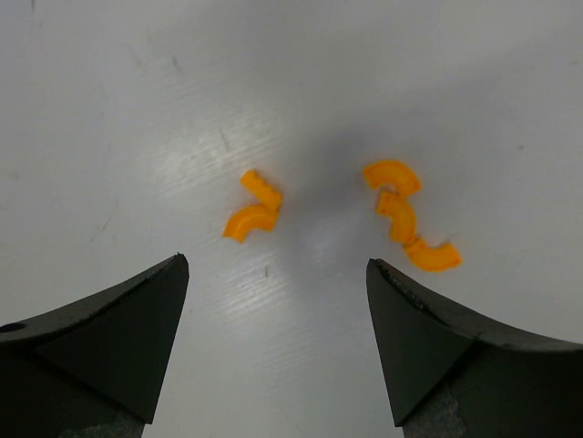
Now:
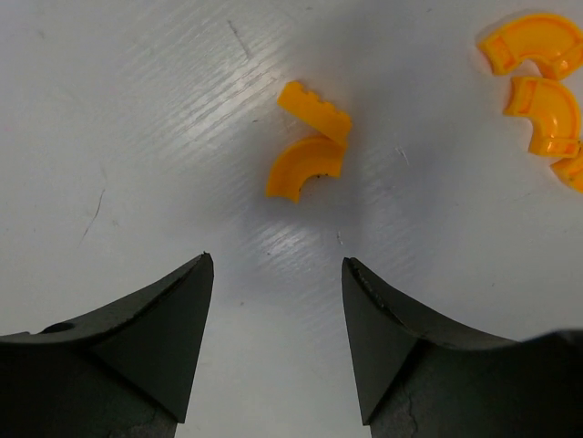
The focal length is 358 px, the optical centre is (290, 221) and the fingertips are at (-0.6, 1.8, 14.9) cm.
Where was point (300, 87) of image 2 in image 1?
[254, 174]
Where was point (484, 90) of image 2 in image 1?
[362, 196]
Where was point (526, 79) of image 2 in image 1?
[384, 194]
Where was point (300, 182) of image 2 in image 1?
[246, 230]
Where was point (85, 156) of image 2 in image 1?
[106, 188]
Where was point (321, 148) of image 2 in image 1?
[262, 212]
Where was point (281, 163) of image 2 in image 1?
[235, 217]
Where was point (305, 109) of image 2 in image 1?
[255, 188]
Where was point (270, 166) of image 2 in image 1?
[229, 218]
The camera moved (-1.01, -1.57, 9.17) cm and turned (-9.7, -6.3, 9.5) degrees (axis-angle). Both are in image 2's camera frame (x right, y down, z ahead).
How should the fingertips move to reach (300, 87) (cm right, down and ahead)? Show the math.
Same point in image 1: (254, 174)
Lens distortion: small
Corrected for the turn = (254, 174) rotated by (9.7, 6.3, -9.5) degrees = (280, 115)
Disparity in y = 115 - 87 = 28 px
Pixels from centre = 115 - 221 = -106 px
Depth = (focal length · move down - pixels from centre · move ahead) / disparity = (358 · (-1.57) - (-106) · 9.17) / 28 = (-562.06 - (-972.02)) / 28 = 409.96 / 28 = 14.6 cm
Right of the camera = (x - centre x) · depth / focal length = (300 - 290) · 14.6 / 358 = 0.4 cm
Down from the camera = (y - centre y) · depth / focal length = (87 - 221) · 14.6 / 358 = -5.5 cm
Offset = (right, down, depth) - fingertips = (0.4, -5.5, 14.6) - (-0.6, 1.8, 14.9) = (1.0, -7.3, -0.3) cm
Between the fingers? no
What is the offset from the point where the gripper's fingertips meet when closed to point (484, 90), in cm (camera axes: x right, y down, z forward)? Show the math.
Same point in image 1: (362, 196)
Lens distortion: small
Corrected for the turn = (362, 196) rotated by (9.7, 6.3, -9.5) degrees = (396, 117)
Disparity in x = 396 - 484 = -88 px
Pixels from centre = 396 - 290 = 106 px
Depth = (focal length · move right - pixels from centre · move ahead) / disparity = (358 · (-1.01) - 106 · 9.17) / (-88) = (-361.58 - 972.02) / (-88) = -1333.6 / (-88) = 15.2 cm
Right of the camera = (x - centre x) · depth / focal length = (484 - 290) · 15.2 / 358 = 8.2 cm
Down from the camera = (y - centre y) · depth / focal length = (90 - 221) · 15.2 / 358 = -5.6 cm
Offset = (right, down, depth) - fingertips = (8.2, -5.6, 15.2) - (-0.6, 1.8, 14.9) = (8.8, -7.4, 0.3) cm
Between the fingers? no
